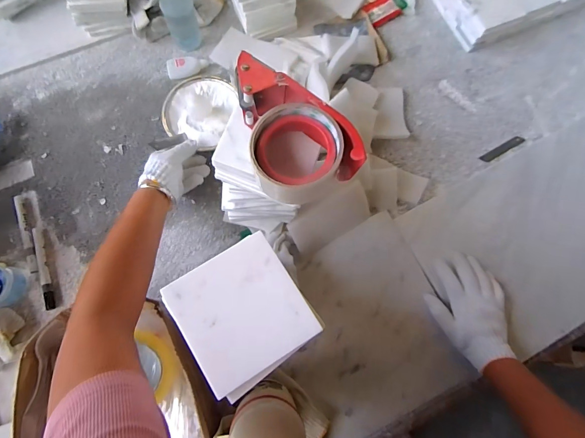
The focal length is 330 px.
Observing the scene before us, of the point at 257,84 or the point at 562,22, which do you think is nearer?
the point at 257,84

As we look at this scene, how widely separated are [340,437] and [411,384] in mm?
141

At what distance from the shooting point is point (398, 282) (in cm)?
59.0

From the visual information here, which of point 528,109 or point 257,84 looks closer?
point 257,84

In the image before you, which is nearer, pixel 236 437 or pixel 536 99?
pixel 236 437

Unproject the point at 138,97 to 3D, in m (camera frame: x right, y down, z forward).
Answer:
(-0.306, -0.241, 0.642)

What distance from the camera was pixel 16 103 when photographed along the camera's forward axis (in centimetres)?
61.7

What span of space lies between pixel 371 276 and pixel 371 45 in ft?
1.528

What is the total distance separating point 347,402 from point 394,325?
0.144 m

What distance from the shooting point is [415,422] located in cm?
55.9

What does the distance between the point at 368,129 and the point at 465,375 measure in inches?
17.70

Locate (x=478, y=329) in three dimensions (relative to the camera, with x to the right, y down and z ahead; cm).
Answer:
(28.7, 17.3, 54.3)

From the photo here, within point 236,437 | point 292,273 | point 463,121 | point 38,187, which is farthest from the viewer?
point 463,121

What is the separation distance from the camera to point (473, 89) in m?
0.717

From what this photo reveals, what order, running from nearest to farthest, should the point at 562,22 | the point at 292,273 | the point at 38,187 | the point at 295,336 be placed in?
the point at 295,336 < the point at 292,273 < the point at 38,187 < the point at 562,22

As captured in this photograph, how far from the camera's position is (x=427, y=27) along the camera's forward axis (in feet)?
2.417

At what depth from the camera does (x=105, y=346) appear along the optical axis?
12.80 inches

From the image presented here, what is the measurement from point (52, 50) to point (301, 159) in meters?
0.656

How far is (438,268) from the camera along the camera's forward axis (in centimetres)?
59.2

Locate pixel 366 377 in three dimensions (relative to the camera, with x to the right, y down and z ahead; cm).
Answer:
(11.8, 25.7, 55.1)

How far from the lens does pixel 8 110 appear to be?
24.10 inches

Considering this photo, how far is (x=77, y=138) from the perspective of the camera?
24.19 inches

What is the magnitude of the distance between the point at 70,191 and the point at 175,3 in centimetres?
38.8
